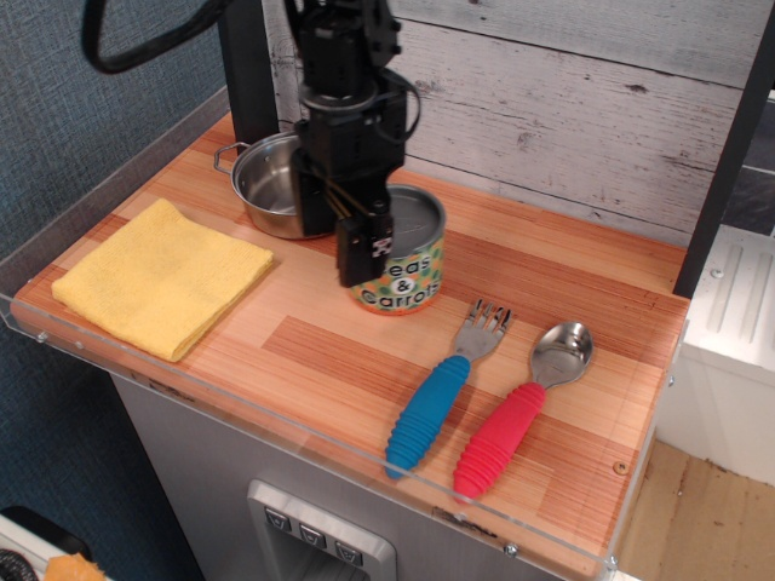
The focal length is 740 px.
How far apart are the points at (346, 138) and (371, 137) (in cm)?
1.4
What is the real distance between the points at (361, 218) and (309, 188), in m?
0.067
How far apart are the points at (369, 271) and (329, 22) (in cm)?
13.9
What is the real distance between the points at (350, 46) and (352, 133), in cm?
4.8
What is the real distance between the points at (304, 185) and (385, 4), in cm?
12.5
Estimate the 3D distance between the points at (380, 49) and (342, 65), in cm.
2.1
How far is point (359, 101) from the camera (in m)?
0.364
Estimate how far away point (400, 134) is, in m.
0.396
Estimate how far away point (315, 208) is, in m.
0.452
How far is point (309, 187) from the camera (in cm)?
43.9
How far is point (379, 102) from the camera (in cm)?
37.7
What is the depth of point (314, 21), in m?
0.351
